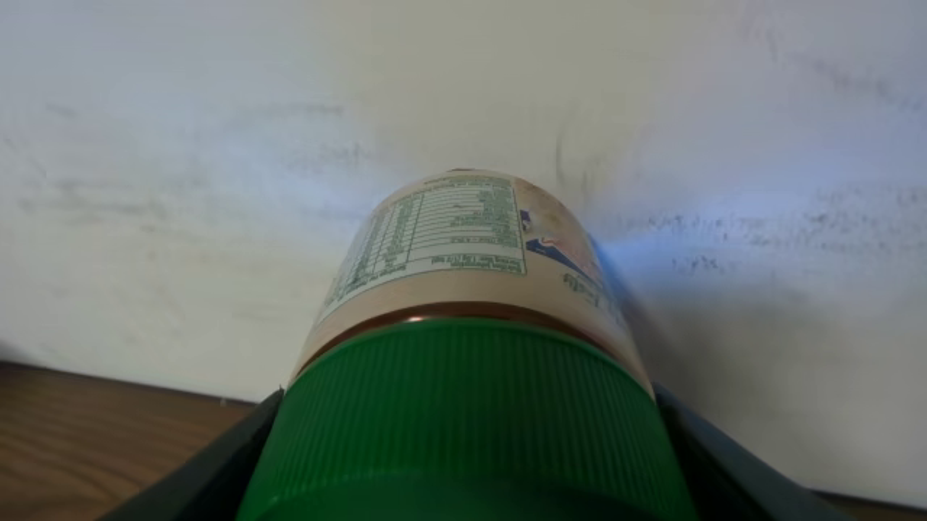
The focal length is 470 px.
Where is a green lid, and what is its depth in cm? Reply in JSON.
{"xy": [461, 418], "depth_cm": 5.4}
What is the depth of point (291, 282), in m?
0.200
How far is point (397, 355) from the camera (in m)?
0.063
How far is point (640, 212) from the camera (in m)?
0.139
